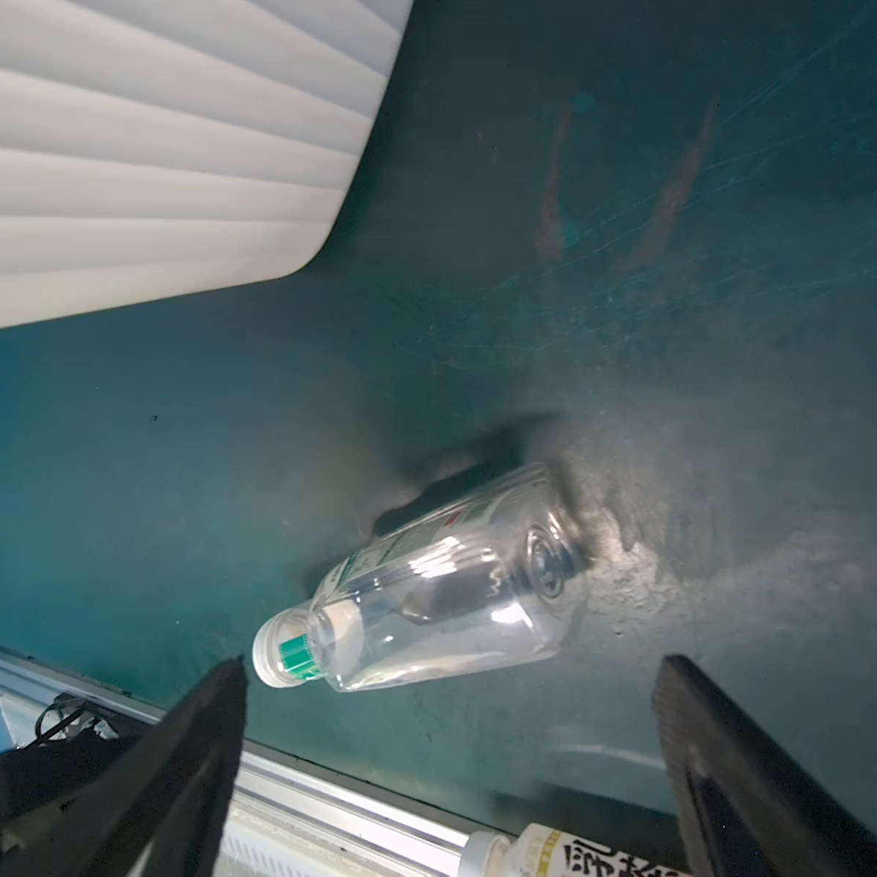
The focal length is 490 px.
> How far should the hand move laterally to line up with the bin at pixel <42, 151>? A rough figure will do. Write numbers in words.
left by ten centimetres
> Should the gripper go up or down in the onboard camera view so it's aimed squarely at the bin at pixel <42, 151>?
up
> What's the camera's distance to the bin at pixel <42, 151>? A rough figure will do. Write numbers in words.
twelve centimetres
